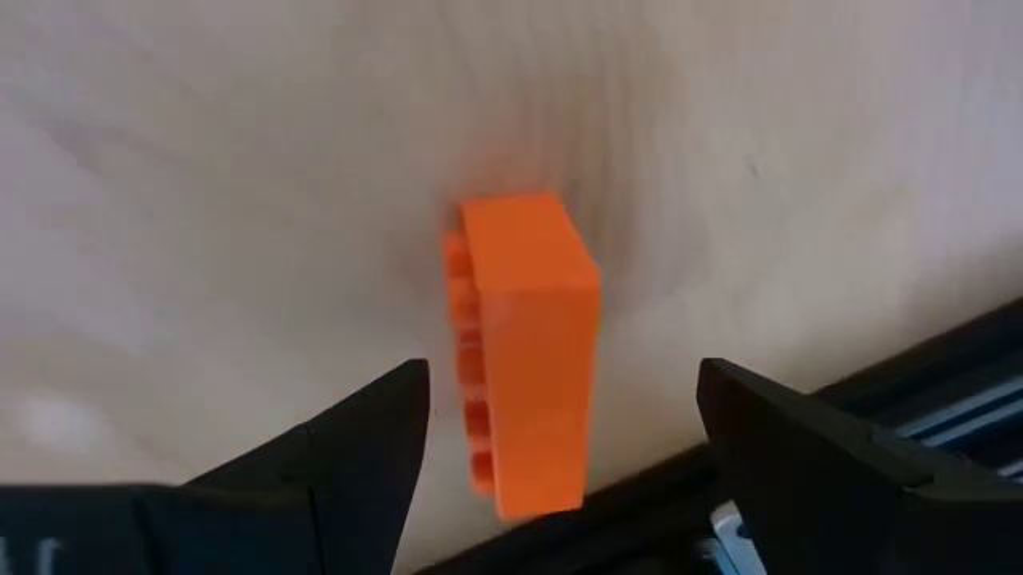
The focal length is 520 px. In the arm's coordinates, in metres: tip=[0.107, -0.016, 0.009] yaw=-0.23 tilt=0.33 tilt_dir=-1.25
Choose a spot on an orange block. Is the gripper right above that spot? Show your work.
Orange block: pixel (525, 345)
Going straight down, the gripper lands at: (563, 378)
Error right in the picture ~ -0.012 m
Error up in the picture ~ 0.023 m
Picture right, in the arm's axes = (cos(yaw), sin(yaw)) = (cos(-0.23), sin(-0.23)) = (0.974, -0.228)
Picture up, in the arm's axes = (-sin(yaw), cos(yaw)) = (0.228, 0.974)
Move = error right * picture right + error up * picture up = -0.012 * (0.974, -0.228) + 0.023 * (0.228, 0.974) = (-0.006, 0.025) m
New position = tip + move = (0.107, -0.016) + (-0.006, 0.025) = (0.101, 0.009) m
Distance to move = sqrt((-0.006)**2 + 0.025**2) = 0.026 m
Lined up (within 0.02 m)? 0.026 >= 0.02, so no
